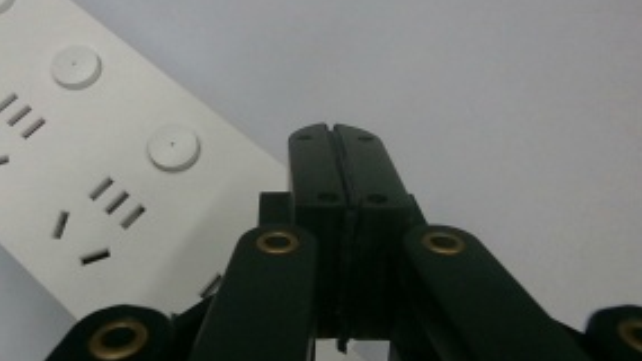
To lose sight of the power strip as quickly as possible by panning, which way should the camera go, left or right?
Right.
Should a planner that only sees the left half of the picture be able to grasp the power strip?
Yes.
